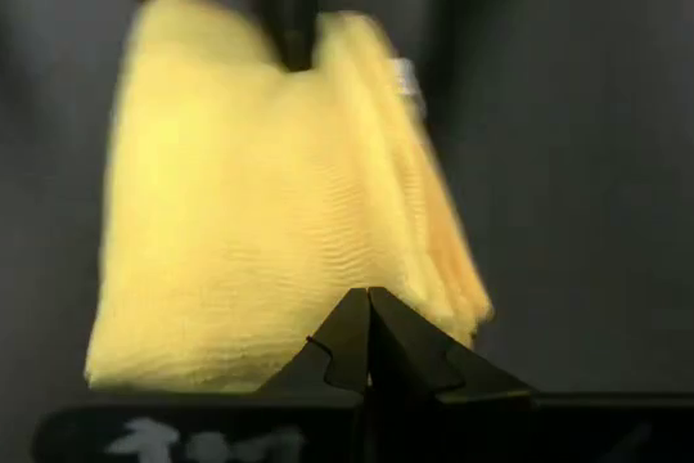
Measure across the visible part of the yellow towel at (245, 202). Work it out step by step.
Actual size ≈ 10.9 cm
Edges: (107, 190), (457, 221)
Size in pixels = √((457 - 107)² + (221 - 190)²) = 351 px
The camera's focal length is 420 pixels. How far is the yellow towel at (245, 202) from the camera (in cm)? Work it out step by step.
Distance from the camera = focal length × actual size / size in pixels = 420 × 10.9 / 351 = 13.0 cm
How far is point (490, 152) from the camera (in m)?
0.146
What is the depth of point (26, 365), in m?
0.115
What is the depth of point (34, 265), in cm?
13.3
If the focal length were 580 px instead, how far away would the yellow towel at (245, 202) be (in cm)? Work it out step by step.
Distance from the camera = focal length × actual size / size in pixels = 580 × 10.9 / 351 = 18.0 cm
